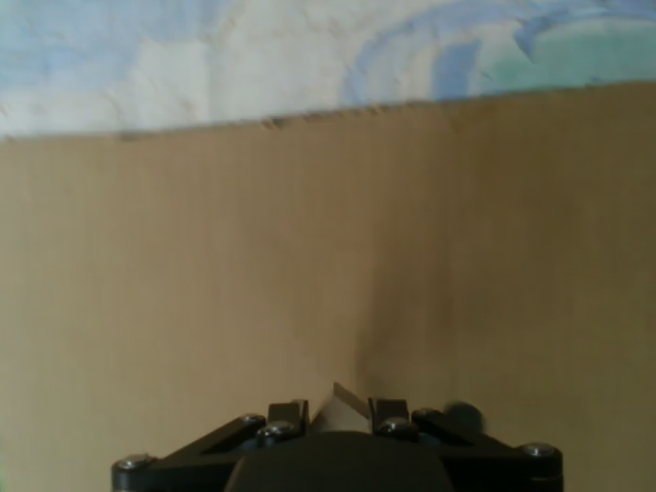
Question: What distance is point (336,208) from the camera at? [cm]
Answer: About 28.4 cm from the camera.

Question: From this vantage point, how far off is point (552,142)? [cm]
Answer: The camera is 27.6 cm from point (552,142).

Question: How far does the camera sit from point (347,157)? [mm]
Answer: Close to 281 mm.

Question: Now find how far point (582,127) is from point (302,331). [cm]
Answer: That's roughly 15.8 cm.

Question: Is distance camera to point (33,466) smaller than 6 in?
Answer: no

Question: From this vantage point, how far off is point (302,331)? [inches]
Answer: The depth is 11.5 in.

